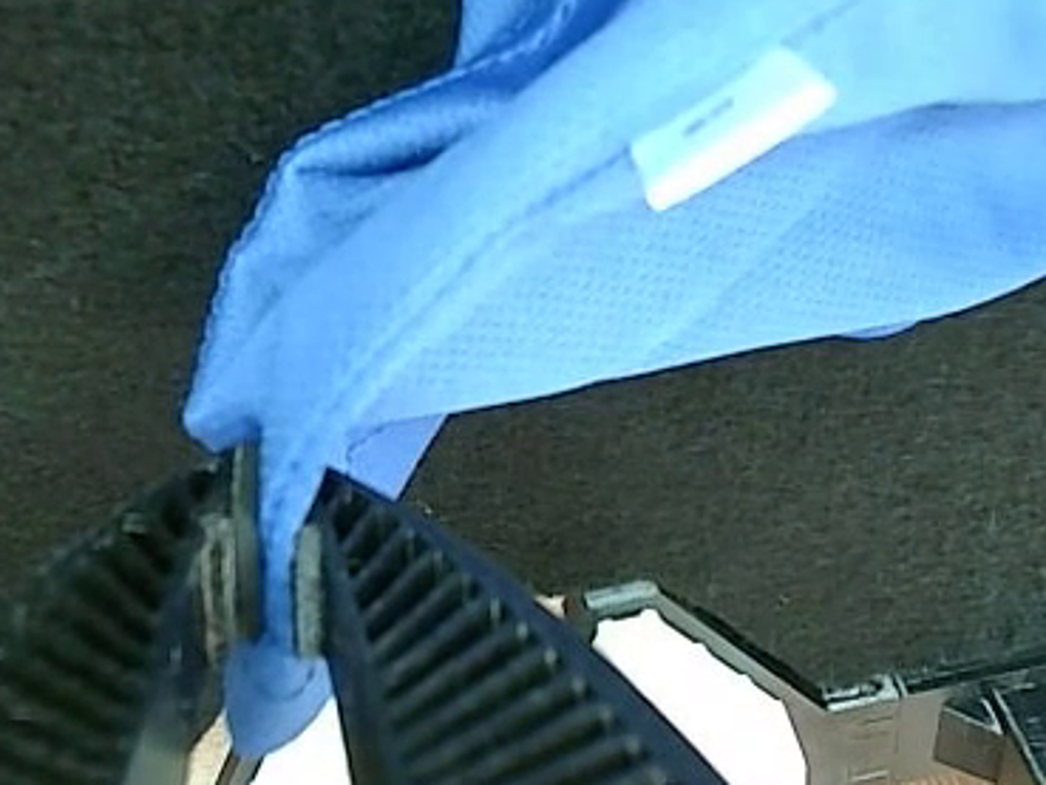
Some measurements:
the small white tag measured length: 2.2 cm.
